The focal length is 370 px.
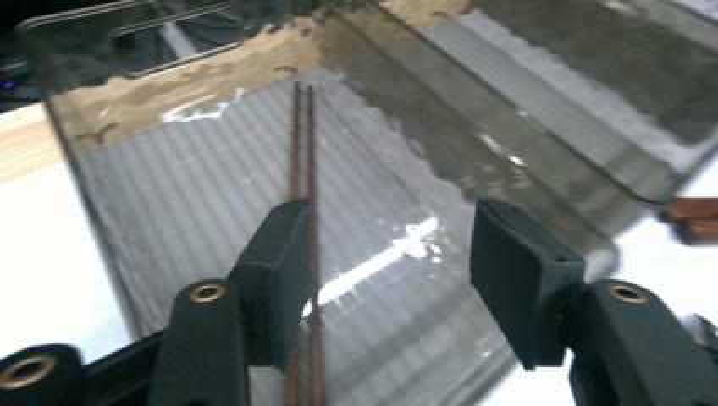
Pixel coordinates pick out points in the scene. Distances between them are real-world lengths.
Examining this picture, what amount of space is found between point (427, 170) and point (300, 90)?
0.129m

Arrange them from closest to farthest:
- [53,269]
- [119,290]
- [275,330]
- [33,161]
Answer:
[275,330] → [119,290] → [53,269] → [33,161]

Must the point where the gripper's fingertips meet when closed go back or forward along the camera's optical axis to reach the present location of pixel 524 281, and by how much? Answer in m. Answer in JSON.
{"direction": "back", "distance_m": 0.038}

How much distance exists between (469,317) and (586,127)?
19.4cm

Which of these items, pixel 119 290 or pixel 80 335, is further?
pixel 80 335

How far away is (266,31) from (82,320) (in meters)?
0.213

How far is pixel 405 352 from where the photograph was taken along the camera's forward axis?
0.596 feet

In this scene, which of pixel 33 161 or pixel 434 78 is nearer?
pixel 434 78

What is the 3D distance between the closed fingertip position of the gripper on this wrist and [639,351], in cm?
7.0

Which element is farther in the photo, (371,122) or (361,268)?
(371,122)

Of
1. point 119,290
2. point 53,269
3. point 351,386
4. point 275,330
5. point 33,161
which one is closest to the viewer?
point 275,330

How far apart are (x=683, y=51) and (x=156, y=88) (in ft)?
1.134

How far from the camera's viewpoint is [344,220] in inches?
8.70

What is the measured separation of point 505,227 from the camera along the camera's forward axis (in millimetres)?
84

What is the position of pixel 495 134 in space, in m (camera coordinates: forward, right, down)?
(0.195, 0.072, -0.036)

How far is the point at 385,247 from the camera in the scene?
213 mm

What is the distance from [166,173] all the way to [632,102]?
1.088 feet

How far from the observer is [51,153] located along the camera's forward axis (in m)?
0.254

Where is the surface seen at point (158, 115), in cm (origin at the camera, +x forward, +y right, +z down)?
(25.3, -13.9, -6.0)

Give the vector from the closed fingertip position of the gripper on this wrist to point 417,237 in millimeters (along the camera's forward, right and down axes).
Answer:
(104, 25, 13)

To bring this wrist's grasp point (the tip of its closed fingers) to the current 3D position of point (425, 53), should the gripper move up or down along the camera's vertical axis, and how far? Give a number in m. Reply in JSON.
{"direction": "up", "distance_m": 0.093}

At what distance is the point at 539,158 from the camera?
179 mm

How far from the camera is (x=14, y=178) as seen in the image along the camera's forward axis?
23.9 cm

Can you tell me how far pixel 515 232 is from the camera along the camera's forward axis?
0.081m

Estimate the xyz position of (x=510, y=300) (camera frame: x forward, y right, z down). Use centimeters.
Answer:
(8.1, 3.4, 2.2)

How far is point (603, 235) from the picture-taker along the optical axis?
138 millimetres

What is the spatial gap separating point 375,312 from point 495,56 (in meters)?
0.264
